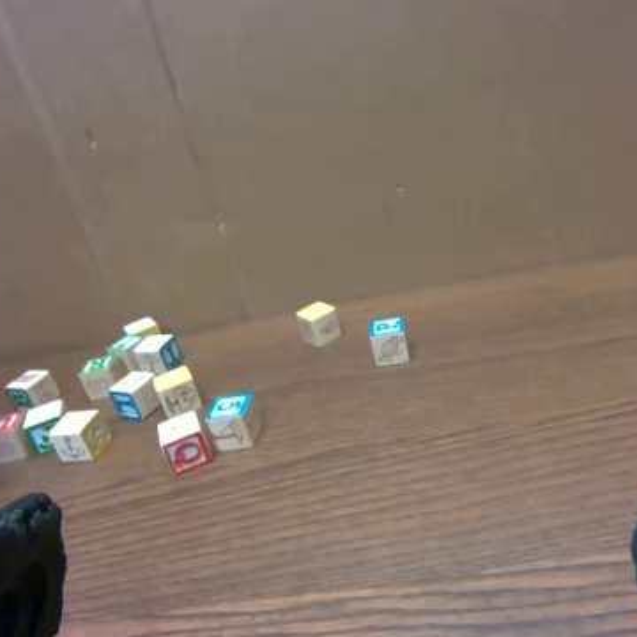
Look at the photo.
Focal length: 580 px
If this photo were cut into a left photo and a right photo, which one, right or left, would the red-marked cube at 184,448 mostly fit into? Format: JSON
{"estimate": "left"}
Would a leftward sideways sweep of the gripper, in the camera's view, be the direction that could clip the red-marked cube at 184,448? Format: JSON
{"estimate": "yes"}
